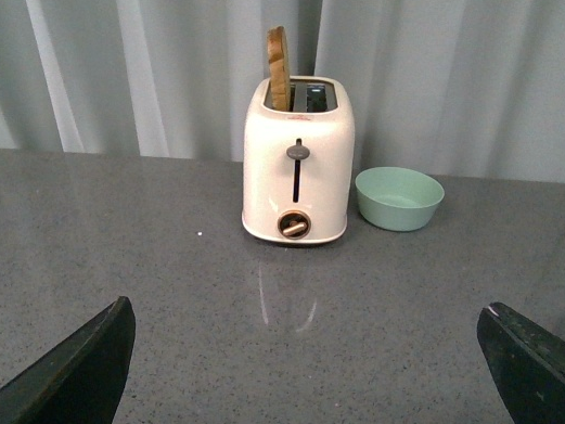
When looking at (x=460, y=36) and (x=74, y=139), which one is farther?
(x=74, y=139)

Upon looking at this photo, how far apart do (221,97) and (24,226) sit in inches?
14.32

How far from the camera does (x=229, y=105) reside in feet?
2.390

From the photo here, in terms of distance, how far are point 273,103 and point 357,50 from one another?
8.70 inches

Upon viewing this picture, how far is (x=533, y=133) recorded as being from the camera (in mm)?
714

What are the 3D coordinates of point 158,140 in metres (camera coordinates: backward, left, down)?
(-0.759, 0.219, -0.126)

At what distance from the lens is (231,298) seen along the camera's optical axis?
1.515ft

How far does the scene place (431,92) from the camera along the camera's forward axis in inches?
26.88

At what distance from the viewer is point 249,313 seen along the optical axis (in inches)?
17.44

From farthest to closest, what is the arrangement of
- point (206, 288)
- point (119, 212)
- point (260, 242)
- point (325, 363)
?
1. point (119, 212)
2. point (260, 242)
3. point (206, 288)
4. point (325, 363)

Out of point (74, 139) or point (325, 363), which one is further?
point (74, 139)

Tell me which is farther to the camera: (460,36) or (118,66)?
(118,66)

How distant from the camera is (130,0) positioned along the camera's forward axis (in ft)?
2.064

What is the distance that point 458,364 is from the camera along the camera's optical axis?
0.395 meters

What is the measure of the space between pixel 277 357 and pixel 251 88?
1.460ft

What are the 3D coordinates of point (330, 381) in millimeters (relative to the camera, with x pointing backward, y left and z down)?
(-374, -41, 147)

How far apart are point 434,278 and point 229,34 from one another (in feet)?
1.501

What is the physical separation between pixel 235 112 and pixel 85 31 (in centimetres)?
27.1

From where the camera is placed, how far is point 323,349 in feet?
1.328

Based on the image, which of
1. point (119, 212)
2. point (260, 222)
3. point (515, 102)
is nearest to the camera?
point (260, 222)

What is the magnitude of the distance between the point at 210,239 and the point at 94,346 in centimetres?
48.7

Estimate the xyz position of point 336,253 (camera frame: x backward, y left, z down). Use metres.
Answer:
(-0.544, -0.067, 0.052)

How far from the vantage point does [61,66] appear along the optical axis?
0.682m
